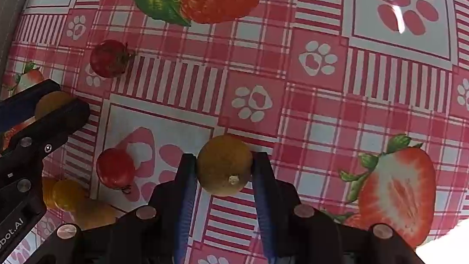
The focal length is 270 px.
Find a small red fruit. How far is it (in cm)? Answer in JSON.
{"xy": [111, 58], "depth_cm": 13.1}
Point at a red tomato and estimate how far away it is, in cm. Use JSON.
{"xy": [115, 167], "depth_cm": 13.0}
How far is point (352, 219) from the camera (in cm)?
11.2
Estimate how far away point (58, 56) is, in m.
0.16
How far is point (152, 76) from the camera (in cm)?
14.2
